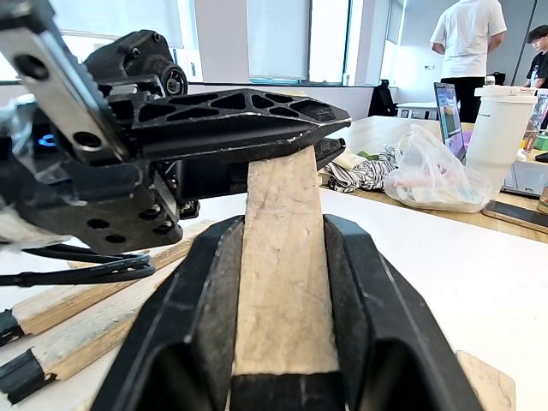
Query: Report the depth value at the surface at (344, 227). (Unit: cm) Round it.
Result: 8
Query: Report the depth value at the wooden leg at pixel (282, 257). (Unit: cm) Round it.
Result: 9
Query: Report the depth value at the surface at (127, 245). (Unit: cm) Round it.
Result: 12
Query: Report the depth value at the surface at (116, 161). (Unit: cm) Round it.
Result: 9
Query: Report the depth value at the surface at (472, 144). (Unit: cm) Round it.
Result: 54
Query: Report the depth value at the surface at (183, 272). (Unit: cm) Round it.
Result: 6
